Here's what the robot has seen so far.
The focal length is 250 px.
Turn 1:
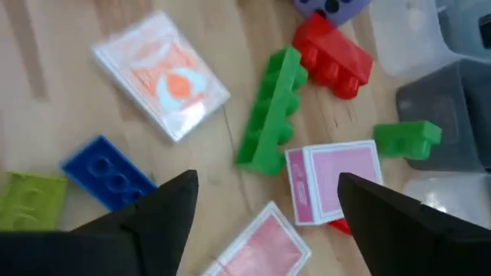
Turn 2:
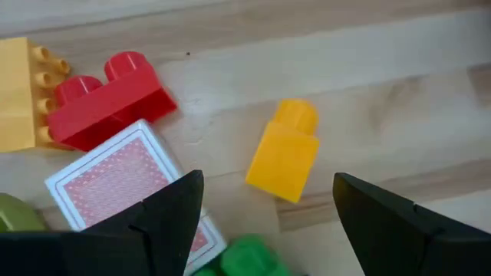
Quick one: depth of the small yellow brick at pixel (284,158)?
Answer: Approximately 134 millimeters.
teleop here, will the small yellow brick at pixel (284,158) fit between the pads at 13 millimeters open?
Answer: No.
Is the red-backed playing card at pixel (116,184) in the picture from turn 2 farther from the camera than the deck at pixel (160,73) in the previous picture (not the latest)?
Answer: No.
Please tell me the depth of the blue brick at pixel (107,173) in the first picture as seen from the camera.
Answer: Approximately 171 millimeters.
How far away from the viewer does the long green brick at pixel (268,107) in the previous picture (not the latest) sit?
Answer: Approximately 228 millimeters.
